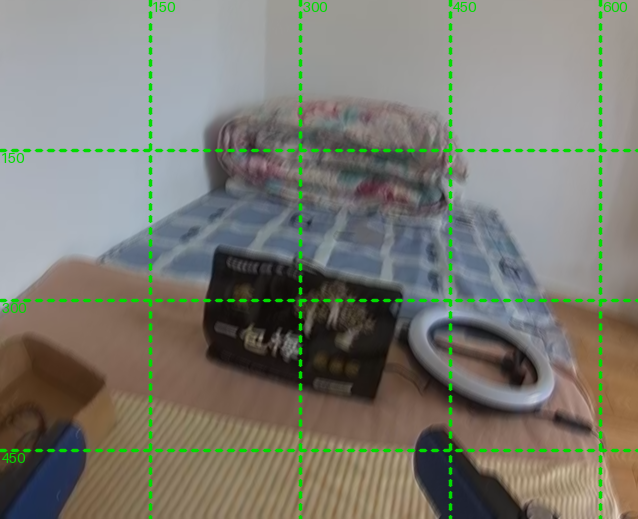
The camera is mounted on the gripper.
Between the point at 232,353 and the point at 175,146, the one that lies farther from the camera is the point at 175,146.
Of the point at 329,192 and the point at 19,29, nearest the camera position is the point at 19,29.
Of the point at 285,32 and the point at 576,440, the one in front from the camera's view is the point at 576,440.
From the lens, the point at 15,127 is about 49.3 centimetres away.
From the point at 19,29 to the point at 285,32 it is 119.8 centimetres.
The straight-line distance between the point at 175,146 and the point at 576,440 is 111.0 centimetres.
